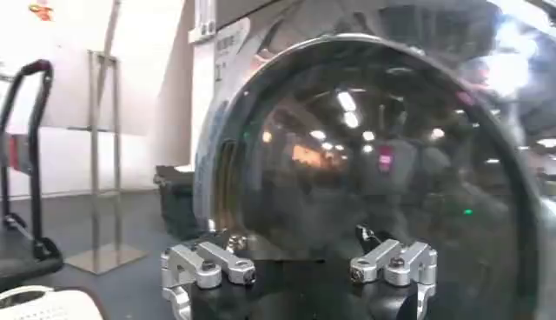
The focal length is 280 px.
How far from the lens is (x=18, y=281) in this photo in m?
0.896

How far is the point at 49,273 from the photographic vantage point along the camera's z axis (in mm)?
1000

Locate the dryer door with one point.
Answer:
[373, 148]
